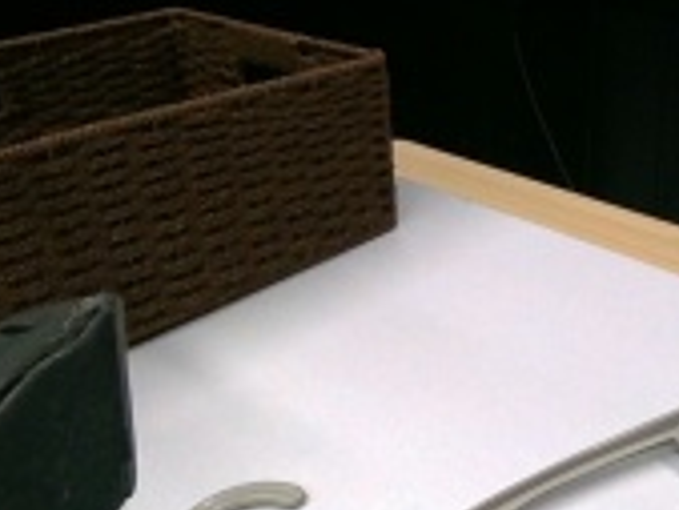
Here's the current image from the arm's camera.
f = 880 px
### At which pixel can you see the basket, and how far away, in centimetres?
<54, 206>, 44.5cm

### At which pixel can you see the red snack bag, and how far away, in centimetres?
There isn't a red snack bag in this view.

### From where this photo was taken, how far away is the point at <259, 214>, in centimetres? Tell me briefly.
Maybe 51.9cm.

